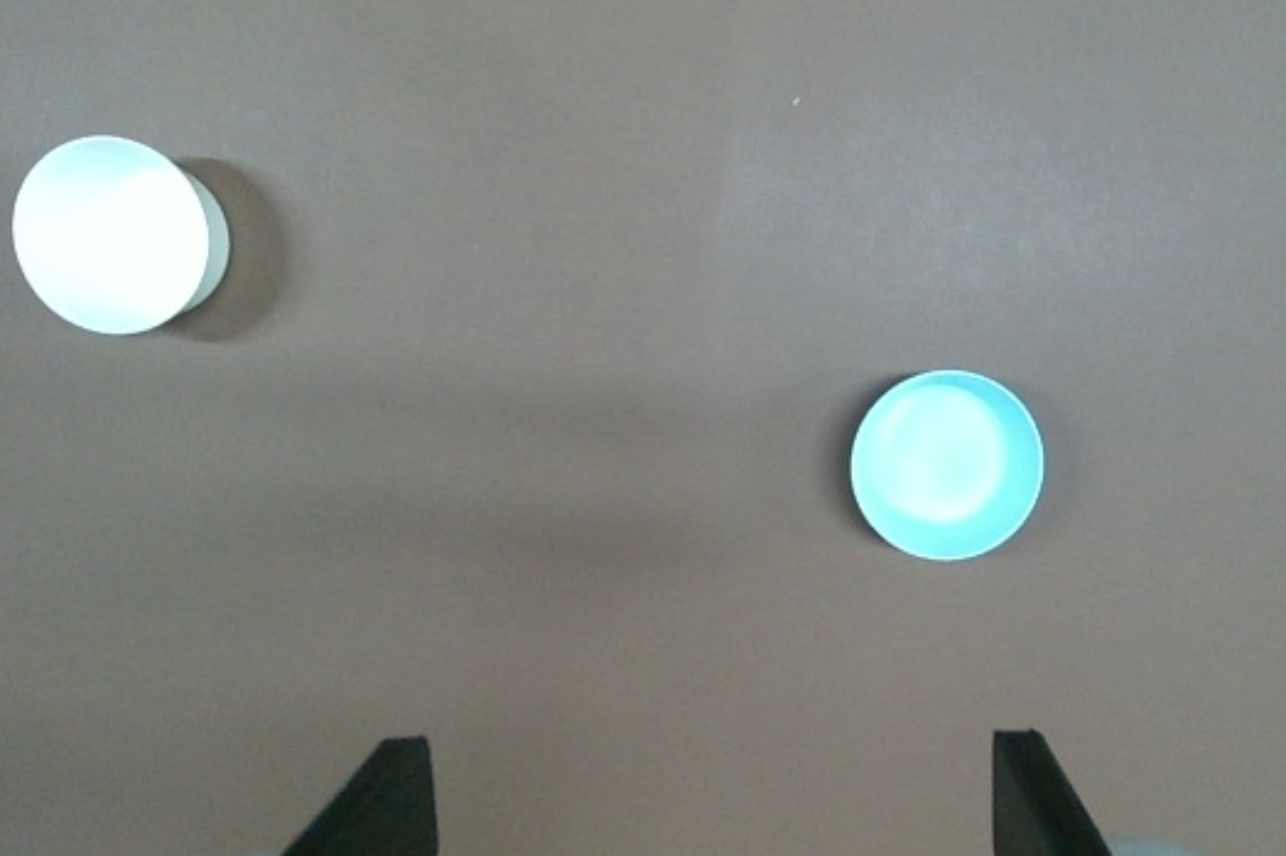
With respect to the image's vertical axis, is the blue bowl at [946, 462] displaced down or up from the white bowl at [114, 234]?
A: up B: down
B
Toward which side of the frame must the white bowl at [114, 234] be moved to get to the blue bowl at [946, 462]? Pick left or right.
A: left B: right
B
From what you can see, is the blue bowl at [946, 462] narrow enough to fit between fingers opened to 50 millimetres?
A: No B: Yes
A
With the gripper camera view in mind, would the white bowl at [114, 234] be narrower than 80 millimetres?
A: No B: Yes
A
